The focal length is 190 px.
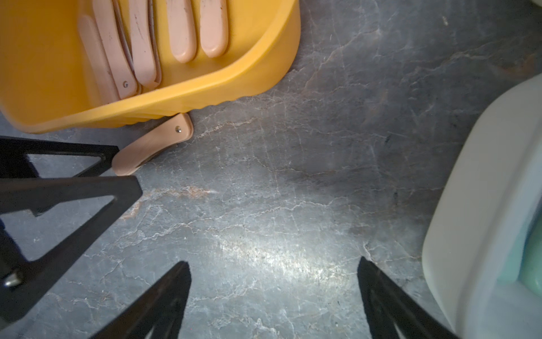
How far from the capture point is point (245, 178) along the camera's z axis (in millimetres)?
163

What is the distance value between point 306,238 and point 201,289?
0.115 meters

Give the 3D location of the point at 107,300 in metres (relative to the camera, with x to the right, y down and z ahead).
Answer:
(-0.190, 0.145, 0.220)

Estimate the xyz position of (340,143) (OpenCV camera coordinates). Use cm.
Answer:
(5.1, -1.5, 14.0)

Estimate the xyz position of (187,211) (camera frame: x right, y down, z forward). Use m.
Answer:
(-0.080, 0.040, 0.181)

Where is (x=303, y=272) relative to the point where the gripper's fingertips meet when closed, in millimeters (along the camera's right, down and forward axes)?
(25, 29, 58)

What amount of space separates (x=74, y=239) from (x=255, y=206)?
4.22 inches

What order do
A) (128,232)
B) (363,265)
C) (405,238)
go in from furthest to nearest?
(128,232), (405,238), (363,265)

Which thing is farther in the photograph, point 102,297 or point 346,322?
point 102,297

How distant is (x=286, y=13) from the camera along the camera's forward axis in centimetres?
8.3

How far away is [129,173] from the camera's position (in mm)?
189

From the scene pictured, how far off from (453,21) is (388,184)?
4.02 inches

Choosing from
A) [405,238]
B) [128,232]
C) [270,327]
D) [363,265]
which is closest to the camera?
[363,265]

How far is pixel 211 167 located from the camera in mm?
171

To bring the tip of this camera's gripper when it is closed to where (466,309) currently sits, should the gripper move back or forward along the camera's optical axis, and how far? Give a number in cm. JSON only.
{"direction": "back", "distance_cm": 2.2}

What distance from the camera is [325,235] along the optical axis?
14.7 cm

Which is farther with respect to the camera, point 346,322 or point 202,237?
point 202,237

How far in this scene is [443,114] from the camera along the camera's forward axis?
0.400 feet

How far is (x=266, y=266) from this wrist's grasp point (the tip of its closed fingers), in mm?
73

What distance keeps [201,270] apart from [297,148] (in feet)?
0.459

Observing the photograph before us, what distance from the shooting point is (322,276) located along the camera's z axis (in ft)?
0.488

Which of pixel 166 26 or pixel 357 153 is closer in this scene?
pixel 357 153

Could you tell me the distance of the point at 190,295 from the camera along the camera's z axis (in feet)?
0.609

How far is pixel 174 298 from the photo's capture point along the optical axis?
8.4cm

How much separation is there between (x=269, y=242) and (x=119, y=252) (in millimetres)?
175

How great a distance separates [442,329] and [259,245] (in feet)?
0.397

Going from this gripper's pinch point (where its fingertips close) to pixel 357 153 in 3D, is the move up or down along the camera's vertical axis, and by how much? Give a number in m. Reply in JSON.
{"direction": "up", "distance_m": 0.059}
